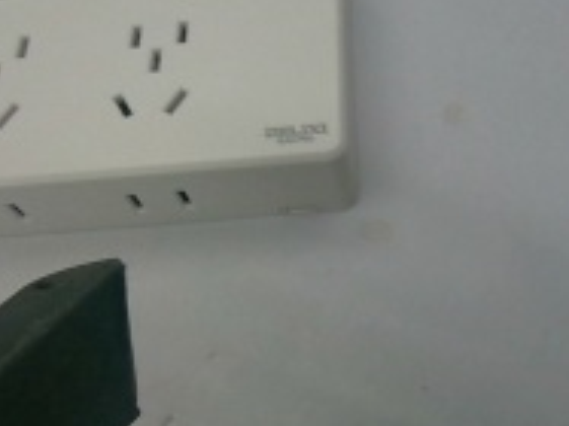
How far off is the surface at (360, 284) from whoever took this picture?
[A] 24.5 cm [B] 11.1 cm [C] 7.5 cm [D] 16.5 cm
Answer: D
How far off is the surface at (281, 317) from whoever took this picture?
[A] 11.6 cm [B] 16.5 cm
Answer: B
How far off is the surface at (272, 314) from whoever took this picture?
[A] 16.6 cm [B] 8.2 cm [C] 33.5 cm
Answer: A
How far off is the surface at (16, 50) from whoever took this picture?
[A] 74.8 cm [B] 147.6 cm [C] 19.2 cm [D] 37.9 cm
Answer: C
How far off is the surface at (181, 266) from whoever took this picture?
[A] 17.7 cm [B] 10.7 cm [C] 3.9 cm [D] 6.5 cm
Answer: A
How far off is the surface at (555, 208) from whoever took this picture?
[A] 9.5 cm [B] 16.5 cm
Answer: B
